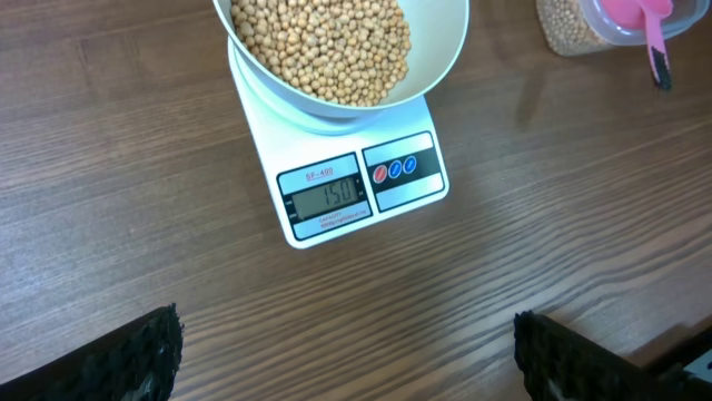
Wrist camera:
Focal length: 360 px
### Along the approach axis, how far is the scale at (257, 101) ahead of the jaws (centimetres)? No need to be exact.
around 21 cm

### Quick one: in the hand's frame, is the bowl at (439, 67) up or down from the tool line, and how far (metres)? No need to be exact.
up by 0.05 m

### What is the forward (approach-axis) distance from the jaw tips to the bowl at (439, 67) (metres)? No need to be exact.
around 0.19 m

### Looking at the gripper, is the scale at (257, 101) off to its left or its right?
left

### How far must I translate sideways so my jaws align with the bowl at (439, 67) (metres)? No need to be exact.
right by 0.06 m

